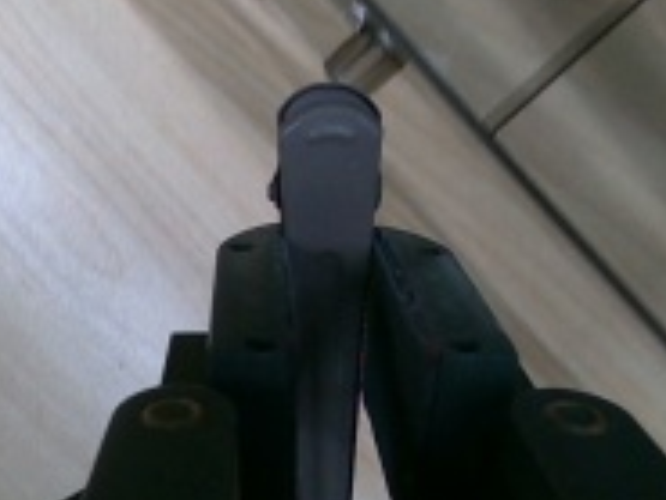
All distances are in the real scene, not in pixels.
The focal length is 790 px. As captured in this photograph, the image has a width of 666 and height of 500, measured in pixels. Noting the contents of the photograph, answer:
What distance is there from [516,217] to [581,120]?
0.085 feet

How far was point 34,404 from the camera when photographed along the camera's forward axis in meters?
0.187

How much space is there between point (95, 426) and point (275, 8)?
0.109 metres

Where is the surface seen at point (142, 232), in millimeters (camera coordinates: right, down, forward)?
(-45, -4, 183)

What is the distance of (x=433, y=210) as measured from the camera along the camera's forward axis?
0.607ft

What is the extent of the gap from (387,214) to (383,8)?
0.152ft

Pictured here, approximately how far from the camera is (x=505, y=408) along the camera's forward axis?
0.250 feet

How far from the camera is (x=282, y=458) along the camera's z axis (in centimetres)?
7.7

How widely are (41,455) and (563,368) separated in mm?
129

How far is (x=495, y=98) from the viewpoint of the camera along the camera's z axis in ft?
0.598

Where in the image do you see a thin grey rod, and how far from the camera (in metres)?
[322,375], 0.096 metres

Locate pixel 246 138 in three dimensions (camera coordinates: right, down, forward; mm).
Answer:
(-20, -26, 181)

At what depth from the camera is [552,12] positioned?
18.0 centimetres

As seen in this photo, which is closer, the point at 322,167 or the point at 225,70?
the point at 322,167

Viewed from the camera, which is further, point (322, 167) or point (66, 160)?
point (66, 160)

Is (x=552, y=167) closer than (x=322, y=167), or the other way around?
(x=322, y=167)

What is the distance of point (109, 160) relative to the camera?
181mm

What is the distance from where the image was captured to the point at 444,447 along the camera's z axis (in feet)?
0.254
